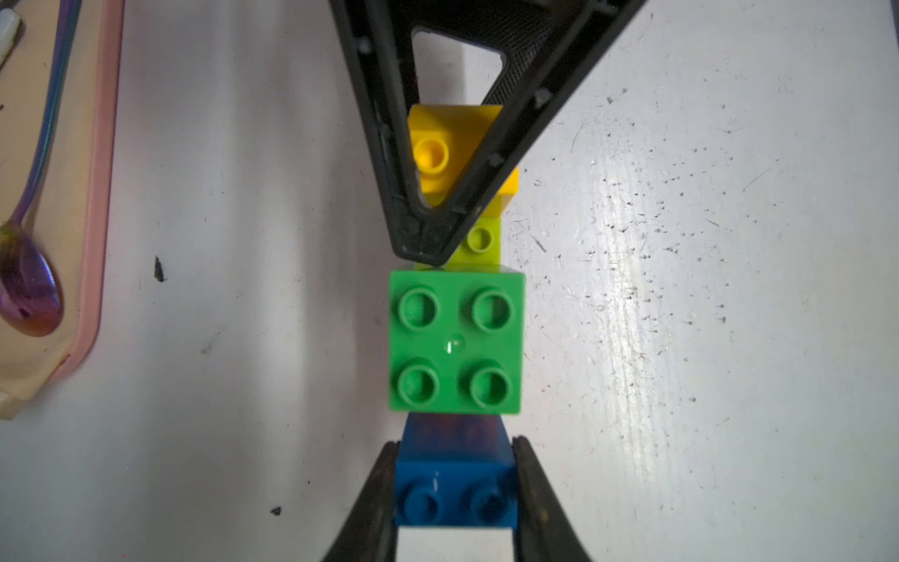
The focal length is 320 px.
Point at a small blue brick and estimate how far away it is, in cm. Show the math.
Location: (457, 488)
Edges: (395, 468), (515, 472)
Span in the image = √((515 − 395)² + (472 − 468)²) = 120 px
Actual span ≈ 2.9 cm
Distance = focal length × actual span ÷ span in the image = 320 × 2.9 ÷ 120 = 7.7 cm
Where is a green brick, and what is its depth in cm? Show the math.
Location: (457, 313)
Edges: (455, 412), (458, 267)
Span in the image = √((458 − 455)² + (412 − 267)²) = 145 px
Actual span ≈ 3.5 cm
Distance = focal length × actual span ÷ span in the image = 320 × 3.5 ÷ 145 = 7.7 cm
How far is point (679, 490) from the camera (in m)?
0.16
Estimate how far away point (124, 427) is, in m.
0.17
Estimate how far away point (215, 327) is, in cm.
17.4
